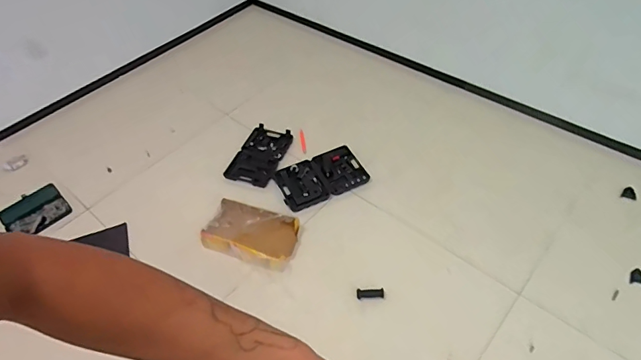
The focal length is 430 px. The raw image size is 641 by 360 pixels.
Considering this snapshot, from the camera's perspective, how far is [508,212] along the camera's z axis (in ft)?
5.848

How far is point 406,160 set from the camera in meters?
2.049

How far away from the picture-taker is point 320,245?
1677mm

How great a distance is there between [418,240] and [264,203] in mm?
656

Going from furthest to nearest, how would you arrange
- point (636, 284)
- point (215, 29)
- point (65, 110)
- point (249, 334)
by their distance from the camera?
point (215, 29)
point (65, 110)
point (636, 284)
point (249, 334)

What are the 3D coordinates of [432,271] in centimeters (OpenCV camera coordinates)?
(39.7, 32.5, 151.3)

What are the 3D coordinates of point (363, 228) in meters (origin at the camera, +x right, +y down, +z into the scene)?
(0.167, 0.190, 1.672)

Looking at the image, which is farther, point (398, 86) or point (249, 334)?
point (398, 86)

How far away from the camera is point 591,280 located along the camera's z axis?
1.525 metres

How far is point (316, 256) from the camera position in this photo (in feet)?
5.413

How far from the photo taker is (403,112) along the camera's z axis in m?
2.159

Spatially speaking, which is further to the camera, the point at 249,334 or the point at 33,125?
the point at 33,125

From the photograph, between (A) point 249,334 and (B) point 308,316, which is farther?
(B) point 308,316

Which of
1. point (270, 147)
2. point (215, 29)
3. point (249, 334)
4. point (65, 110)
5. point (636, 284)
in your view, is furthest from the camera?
point (215, 29)

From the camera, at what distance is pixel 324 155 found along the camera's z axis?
198.2cm

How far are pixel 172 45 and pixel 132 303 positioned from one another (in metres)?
2.541

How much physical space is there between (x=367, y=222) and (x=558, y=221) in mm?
748

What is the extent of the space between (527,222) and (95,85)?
2.202 metres

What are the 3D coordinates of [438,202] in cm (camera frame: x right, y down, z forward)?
(53.3, 10.1, 193.7)

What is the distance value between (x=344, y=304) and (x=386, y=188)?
685 millimetres

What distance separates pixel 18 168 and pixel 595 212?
8.229ft

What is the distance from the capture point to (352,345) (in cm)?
145.9

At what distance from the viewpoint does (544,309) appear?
4.925 ft
